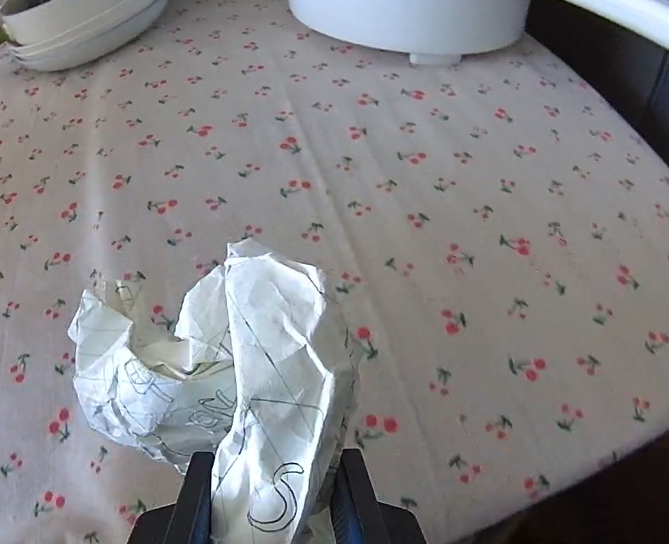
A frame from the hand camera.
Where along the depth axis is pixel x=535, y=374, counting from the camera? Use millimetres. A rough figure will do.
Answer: ~207 mm
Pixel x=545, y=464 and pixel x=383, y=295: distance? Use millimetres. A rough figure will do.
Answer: ~111 mm
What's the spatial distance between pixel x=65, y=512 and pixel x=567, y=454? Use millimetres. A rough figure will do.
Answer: ~226 mm
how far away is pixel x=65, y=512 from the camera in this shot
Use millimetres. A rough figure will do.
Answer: ~180 mm
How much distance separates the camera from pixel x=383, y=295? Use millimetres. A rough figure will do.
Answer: ~243 mm
